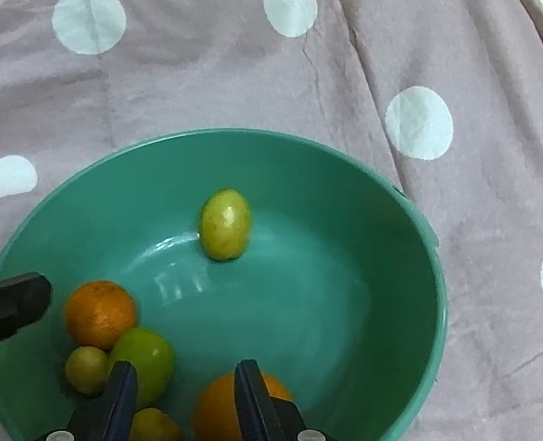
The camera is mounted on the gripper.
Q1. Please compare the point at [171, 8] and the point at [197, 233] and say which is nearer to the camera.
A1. The point at [197, 233].

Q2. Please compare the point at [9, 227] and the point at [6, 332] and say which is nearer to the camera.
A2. The point at [6, 332].

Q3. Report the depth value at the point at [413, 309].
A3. Around 0.151 m.

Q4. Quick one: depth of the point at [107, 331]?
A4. Around 0.172 m.

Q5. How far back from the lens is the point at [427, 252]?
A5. Around 0.149 m.

